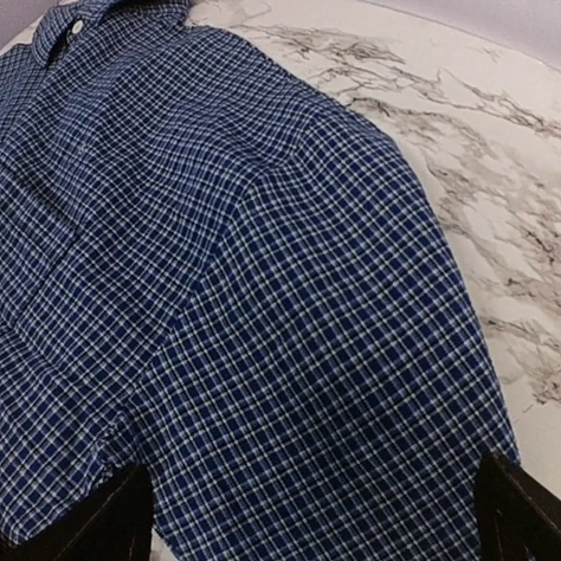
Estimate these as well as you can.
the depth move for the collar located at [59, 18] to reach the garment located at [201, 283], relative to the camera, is closer
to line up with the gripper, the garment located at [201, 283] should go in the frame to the right.
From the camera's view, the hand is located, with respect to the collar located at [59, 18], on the right.
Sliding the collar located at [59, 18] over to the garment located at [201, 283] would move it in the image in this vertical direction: down.
